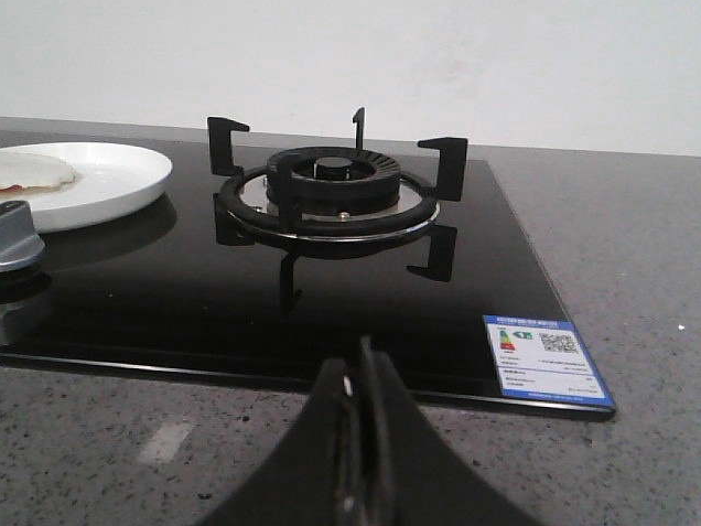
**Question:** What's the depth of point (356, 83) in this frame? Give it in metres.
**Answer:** About 0.68 metres

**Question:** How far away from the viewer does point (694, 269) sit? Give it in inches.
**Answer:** About 15 inches

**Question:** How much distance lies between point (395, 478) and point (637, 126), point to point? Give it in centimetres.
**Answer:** About 73 centimetres

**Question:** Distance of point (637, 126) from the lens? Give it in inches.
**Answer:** About 27 inches

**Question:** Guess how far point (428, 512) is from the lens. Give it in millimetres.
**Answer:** About 63 millimetres

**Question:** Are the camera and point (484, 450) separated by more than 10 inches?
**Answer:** No

